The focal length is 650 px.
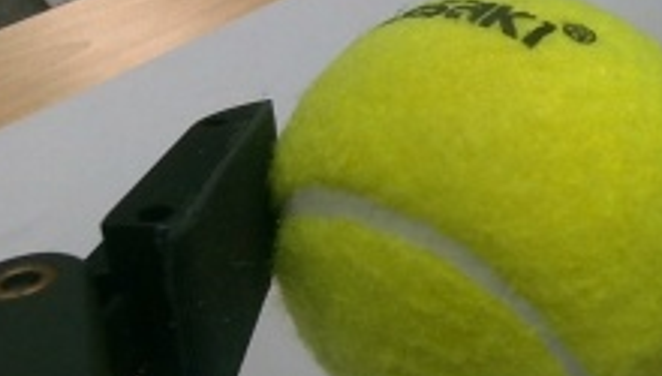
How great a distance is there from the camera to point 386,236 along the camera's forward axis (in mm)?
81

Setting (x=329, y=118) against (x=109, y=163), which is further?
(x=109, y=163)

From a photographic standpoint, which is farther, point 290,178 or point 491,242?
point 290,178

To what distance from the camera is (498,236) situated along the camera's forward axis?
74 millimetres

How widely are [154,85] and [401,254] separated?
277 mm

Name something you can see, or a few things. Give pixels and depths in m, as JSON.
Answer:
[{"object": "tennis ball", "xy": [510, 218], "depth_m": 0.074}]

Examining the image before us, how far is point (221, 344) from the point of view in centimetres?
8.8

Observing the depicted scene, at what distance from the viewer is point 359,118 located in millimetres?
87

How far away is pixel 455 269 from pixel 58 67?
0.35 m

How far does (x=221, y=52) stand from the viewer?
0.34 metres

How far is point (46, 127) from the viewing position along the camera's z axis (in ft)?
1.07

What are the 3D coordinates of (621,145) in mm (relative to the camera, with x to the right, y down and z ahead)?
(35, -5, 75)

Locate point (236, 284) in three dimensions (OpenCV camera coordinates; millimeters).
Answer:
(-13, 13, 93)

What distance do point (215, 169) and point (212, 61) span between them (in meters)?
0.26

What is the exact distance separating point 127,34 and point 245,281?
0.33m

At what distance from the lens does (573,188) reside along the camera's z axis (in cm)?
7.3

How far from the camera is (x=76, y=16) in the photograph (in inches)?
16.09

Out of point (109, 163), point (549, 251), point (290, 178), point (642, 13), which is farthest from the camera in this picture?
point (642, 13)
